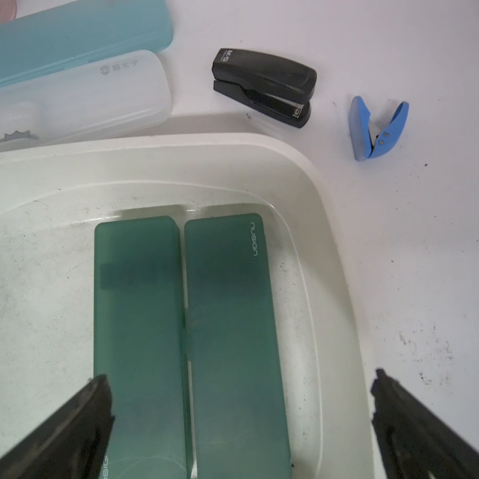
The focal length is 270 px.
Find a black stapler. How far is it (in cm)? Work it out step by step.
Location: (263, 80)
Edge pixels: (213, 64), (309, 99)
Size in pixels = sqrt((309 - 213)^2 + (99 - 64)^2) = 102 px
Physical size: about 10.1 cm
Distance from the camera = focal length * physical size / size in pixels = 270 * 10.1 / 102 = 26.7 cm
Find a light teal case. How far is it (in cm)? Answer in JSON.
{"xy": [82, 32], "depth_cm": 29.7}
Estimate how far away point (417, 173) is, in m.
0.27
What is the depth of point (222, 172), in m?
0.22
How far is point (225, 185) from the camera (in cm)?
23.7
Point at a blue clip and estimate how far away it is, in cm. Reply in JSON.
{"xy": [372, 143], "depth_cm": 25.7}
